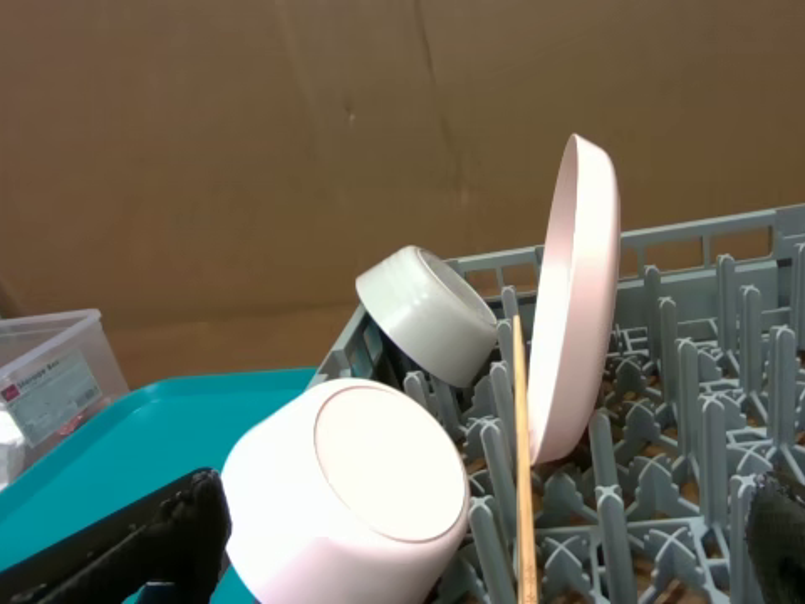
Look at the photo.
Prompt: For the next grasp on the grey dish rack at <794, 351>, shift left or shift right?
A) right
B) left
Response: A

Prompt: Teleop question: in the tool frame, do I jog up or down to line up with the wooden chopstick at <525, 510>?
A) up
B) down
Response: B

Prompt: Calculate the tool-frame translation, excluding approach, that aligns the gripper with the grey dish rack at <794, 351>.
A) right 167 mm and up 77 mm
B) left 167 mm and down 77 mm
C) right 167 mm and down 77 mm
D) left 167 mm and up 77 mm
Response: C

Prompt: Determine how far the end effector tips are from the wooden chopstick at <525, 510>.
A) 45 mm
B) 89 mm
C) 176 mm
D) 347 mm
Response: C

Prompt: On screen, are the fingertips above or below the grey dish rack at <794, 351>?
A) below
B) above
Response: A

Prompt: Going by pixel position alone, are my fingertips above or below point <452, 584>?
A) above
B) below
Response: A

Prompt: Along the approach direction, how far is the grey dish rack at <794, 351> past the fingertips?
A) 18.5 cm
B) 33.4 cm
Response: A

